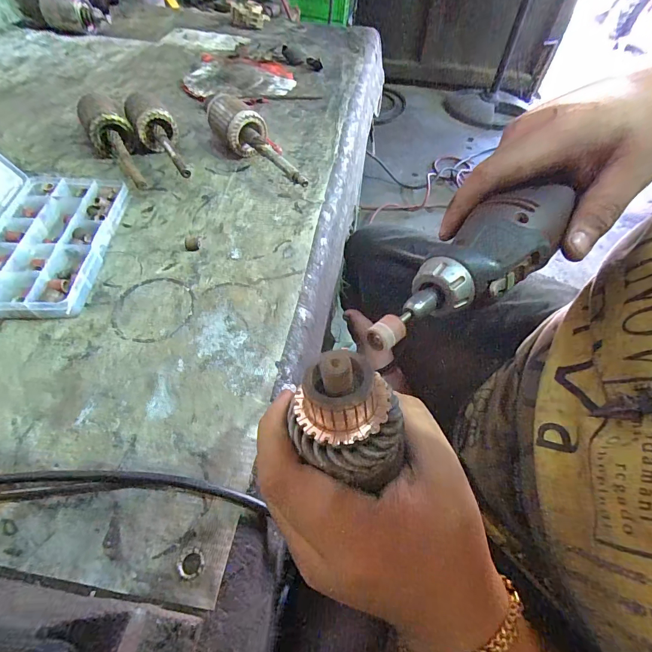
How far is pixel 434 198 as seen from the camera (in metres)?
1.320

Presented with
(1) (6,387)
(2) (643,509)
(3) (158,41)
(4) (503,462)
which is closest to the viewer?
(2) (643,509)

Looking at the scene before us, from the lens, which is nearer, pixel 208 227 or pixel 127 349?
pixel 127 349

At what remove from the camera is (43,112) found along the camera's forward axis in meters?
0.488

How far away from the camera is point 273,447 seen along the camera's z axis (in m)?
0.135

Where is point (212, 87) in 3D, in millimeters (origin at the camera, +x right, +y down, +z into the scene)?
(-179, -375, 554)

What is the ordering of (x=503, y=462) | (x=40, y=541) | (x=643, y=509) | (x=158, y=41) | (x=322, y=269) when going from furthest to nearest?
(x=158, y=41)
(x=322, y=269)
(x=503, y=462)
(x=40, y=541)
(x=643, y=509)

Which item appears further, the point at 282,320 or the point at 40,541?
the point at 282,320

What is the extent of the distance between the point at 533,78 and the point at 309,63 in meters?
1.794

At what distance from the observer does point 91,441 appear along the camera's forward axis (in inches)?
9.30

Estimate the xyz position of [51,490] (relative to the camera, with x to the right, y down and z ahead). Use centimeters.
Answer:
(-16.7, 10.0, 21.4)

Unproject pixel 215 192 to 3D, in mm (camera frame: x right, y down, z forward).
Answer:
(-127, -153, 406)

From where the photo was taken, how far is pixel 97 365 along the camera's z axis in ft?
0.886

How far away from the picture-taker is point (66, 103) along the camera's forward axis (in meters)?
0.504

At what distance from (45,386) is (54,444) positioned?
0.049 metres

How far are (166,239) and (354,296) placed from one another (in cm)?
24.2

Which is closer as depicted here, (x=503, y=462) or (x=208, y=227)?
(x=503, y=462)

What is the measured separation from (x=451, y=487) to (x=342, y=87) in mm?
644

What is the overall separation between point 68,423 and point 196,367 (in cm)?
9.0

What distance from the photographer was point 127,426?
24.4 cm

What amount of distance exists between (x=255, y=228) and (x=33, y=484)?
0.911ft

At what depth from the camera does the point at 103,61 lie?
0.609 meters

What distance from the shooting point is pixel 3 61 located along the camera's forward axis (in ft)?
1.947
